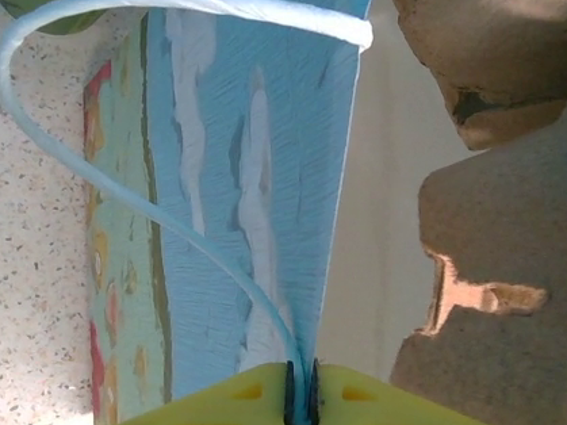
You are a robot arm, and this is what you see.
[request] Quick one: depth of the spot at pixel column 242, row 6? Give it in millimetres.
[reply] 94 mm
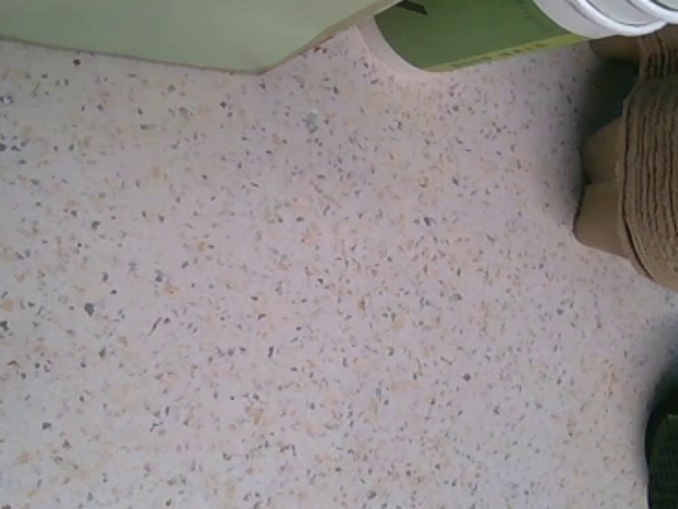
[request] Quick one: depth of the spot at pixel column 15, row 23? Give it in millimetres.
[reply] 212 mm
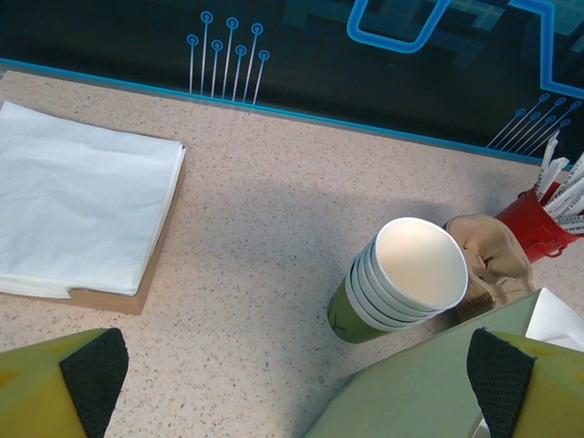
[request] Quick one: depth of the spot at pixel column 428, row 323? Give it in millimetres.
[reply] 472 mm
